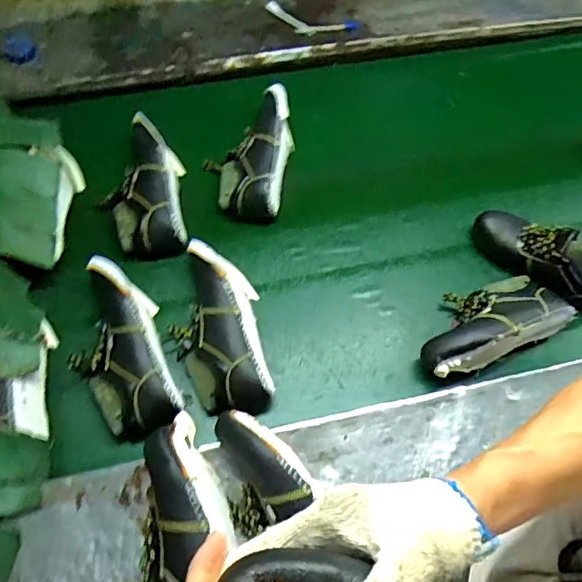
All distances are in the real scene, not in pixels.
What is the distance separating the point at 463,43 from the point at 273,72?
0.446m

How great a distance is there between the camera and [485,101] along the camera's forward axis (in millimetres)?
1272

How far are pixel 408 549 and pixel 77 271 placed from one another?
0.775 meters

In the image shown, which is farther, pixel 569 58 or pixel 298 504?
pixel 569 58

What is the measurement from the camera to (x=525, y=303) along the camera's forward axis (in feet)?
2.749

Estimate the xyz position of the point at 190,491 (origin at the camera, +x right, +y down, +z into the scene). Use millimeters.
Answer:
(-120, 239, 611)

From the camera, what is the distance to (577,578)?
37.0 centimetres

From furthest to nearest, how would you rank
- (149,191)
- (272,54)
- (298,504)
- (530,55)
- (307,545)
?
(530,55) → (272,54) → (149,191) → (298,504) → (307,545)

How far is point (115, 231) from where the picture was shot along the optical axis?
0.920 metres

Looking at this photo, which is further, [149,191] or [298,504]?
[149,191]

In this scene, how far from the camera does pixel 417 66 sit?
117.6 cm

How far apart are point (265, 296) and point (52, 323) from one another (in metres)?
0.358

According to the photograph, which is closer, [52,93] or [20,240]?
[20,240]

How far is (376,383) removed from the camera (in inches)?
32.63

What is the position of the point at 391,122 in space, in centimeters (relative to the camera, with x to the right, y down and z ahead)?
(21.9, -36.7, 111.7)

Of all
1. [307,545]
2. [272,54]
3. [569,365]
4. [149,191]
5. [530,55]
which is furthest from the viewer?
[530,55]

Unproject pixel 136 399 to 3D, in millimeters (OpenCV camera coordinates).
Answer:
(-222, 157, 737)

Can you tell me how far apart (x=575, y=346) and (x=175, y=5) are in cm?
109.0

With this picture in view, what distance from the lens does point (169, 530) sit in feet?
1.973

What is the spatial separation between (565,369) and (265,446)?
48.5 centimetres

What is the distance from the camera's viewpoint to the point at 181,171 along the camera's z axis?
1.007 meters

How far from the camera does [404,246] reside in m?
0.955

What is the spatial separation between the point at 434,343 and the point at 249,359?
28.7 centimetres
